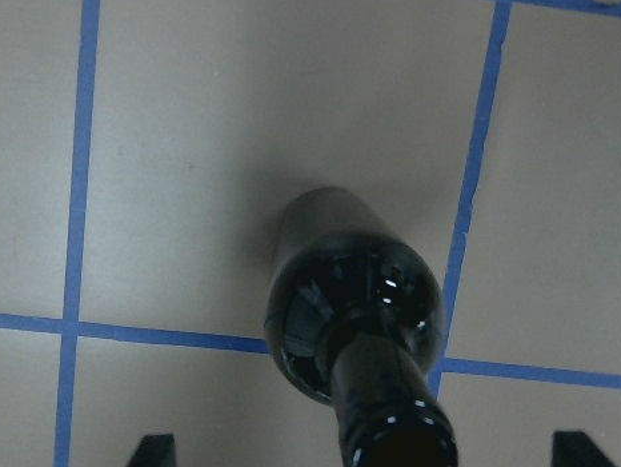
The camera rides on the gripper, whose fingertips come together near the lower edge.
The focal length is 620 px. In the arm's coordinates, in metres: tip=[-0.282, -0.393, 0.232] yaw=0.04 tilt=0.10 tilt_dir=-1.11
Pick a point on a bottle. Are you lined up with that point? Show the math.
Bottle: at (356, 328)
Spot straight below the gripper: (359, 446)
Offset right in the image ≈ 0.005 m
Offset up in the image ≈ 0.012 m
Image right, in the arm's axes = (cos(yaw), sin(yaw)) = (cos(0.04), sin(0.04)) = (0.999, 0.040)
Image up, in the arm's axes = (-sin(yaw), cos(yaw)) = (-0.040, 0.999)
Move = offset right · image right + offset up · image up = 0.005 · (0.999, 0.040) + 0.012 · (-0.040, 0.999) = (0.005, 0.012) m
New position = tip + move = (-0.282, -0.393) + (0.005, 0.012) = (-0.277, -0.381) m
Length of the move = √(0.005² + 0.012²) = 0.013 m
Lined up (within 0.02 m)? 0.013 < 0.02, so yes
